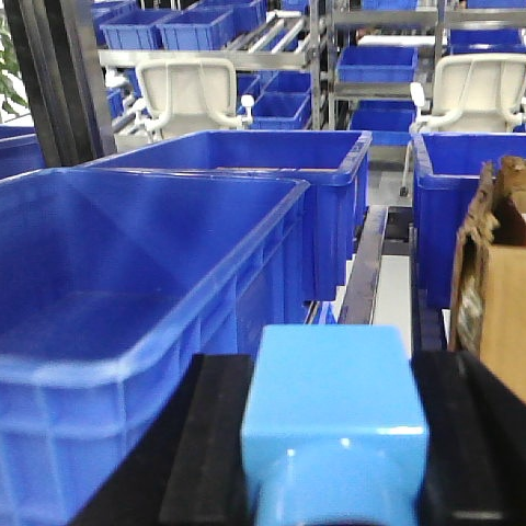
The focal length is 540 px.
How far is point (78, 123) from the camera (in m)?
0.890
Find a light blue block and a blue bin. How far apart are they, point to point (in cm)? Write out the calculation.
Light blue block: pixel (334, 432), depth ≈ 8.3 cm
Blue bin: pixel (115, 274), depth ≈ 67.9 cm
Difference in the image plane ≈ 26.3 cm
Depth difference = 67.9 - 8.3 = 59.6 cm
Distance = √(difference in the image plane² + depth difference²) = √(26.3² + 59.6²) = 65.1 cm
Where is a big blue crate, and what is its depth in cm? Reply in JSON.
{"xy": [452, 159], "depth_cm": 99.6}
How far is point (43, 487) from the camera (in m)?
0.251
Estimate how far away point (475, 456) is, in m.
0.086
